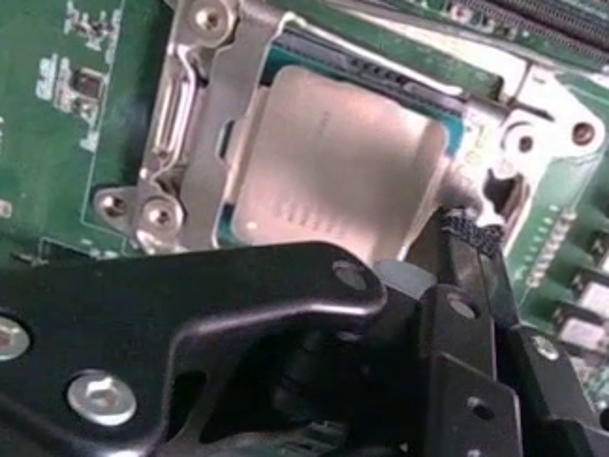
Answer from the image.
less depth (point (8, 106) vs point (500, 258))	point (500, 258)
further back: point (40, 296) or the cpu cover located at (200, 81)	cpu cover located at (200, 81)
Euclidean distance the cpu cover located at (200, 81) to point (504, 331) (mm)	83
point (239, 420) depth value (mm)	106
